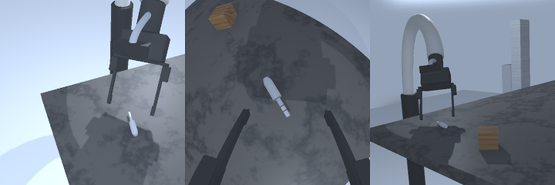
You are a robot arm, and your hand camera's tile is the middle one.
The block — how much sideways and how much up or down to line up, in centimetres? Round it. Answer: left: 13, then up: 15
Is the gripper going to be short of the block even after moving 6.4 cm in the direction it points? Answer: Yes
